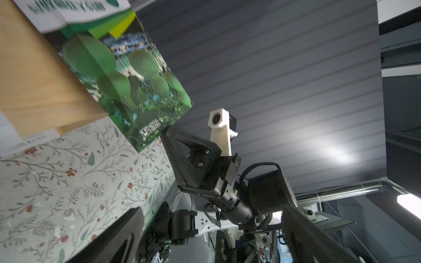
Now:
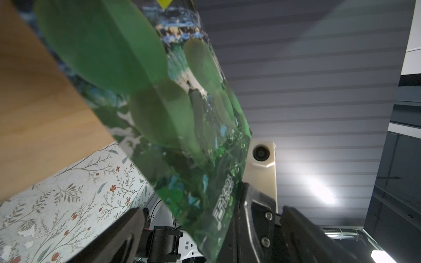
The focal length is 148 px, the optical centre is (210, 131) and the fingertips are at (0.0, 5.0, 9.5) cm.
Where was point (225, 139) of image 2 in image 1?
[156, 102]
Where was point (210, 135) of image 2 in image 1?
[142, 98]
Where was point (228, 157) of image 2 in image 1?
[157, 111]
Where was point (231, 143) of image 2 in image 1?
[162, 104]
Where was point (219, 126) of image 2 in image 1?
[152, 95]
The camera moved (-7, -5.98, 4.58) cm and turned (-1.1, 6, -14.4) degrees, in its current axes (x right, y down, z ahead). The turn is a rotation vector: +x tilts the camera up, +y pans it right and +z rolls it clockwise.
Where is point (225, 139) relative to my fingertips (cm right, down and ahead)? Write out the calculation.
In image 1: (156, 102)
Lens distortion: small
With the camera's turn undone = (156, 102) rotated by (1.1, -6, 14.4) degrees = (147, 83)
Shift in x = 147 − 225 = -78 px
Pixels from centre = 147 − 210 = -63 px
Depth = (focal length × move right − pixels from centre × move ahead) / shift = (148 × (-7) − (-63) × 4.58) / (-78) = (-1036 − (-288.54)) / (-78) = -747.46 / (-78) = 9.6 cm
Right of the camera = (x − centre x) × depth / focal length = (225 − 210) × 9.6 / 148 = 1.0 cm
Down from the camera = (y − centre y) × depth / focal length = (139 − 131) × 9.6 / 148 = 0.5 cm
Offset = (right, down, depth) − fingertips = (1.0, 0.5, 9.6) − (0.0, 5.0, 9.5) = (1.0, -4.5, 0.1) cm
If I closed now, would that point be between the fingertips? no
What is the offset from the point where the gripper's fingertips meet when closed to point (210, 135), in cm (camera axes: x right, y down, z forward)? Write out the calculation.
In image 1: (142, 98)
Lens distortion: small
With the camera's turn undone = (142, 98) rotated by (1.1, -6, 14.4) degrees = (134, 74)
Shift in x = 134 − 210 = -76 px
Pixels from centre = 134 − 210 = -76 px
Depth = (focal length × move right − pixels from centre × move ahead) / shift = (148 × (-7) − (-76) × 4.58) / (-76) = (-1036 − (-348.08)) / (-76) = -687.92 / (-76) = 9.1 cm
Right of the camera = (x − centre x) × depth / focal length = (210 − 210) × 9.1 / 148 = 0.0 cm
Down from the camera = (y − centre y) × depth / focal length = (135 − 131) × 9.1 / 148 = 0.2 cm
Offset = (right, down, depth) − fingertips = (0.0, 0.2, 9.1) − (0.0, 5.0, 9.5) = (0.0, -4.8, -0.4) cm
If I closed now, would that point be between the fingertips? no
